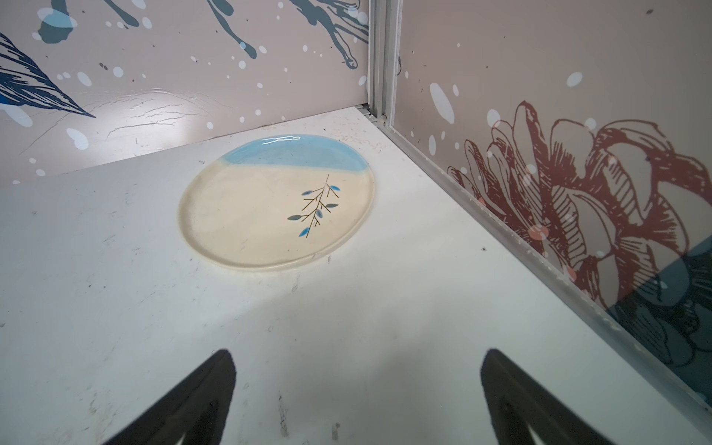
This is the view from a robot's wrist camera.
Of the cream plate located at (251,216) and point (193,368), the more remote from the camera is the cream plate located at (251,216).
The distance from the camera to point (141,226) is 26.2 centimetres.
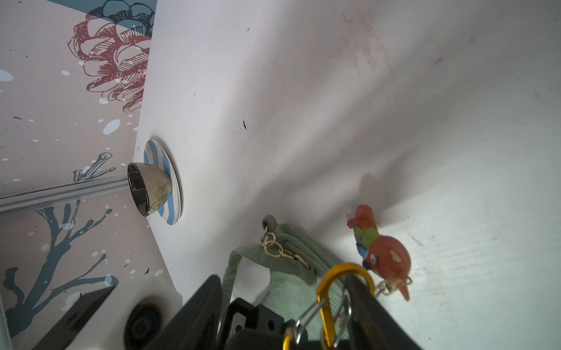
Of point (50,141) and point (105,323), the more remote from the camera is point (50,141).
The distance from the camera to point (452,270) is 14.7 centimetres.
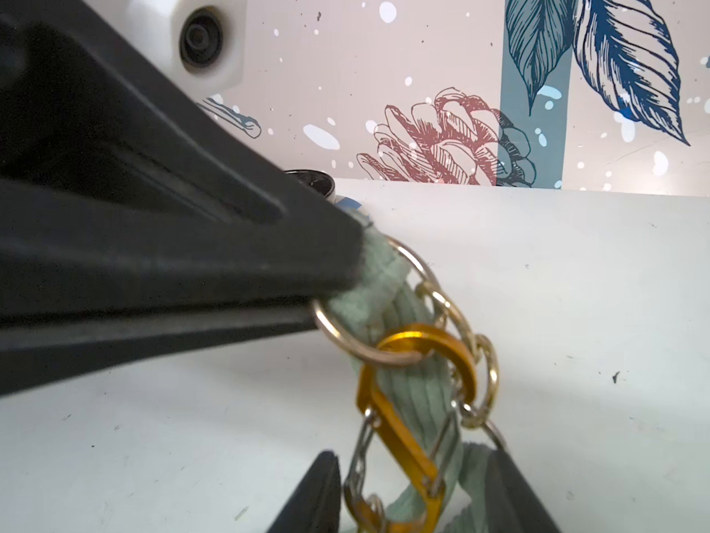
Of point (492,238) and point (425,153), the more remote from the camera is point (425,153).
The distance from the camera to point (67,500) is 24.2 centimetres.
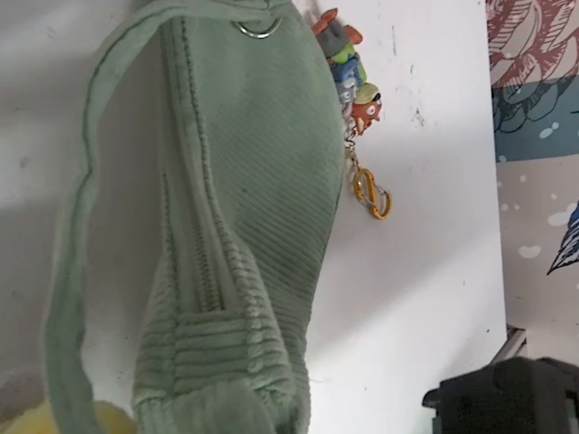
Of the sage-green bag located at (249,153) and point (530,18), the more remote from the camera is point (530,18).
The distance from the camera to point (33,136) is 22.3 centimetres.
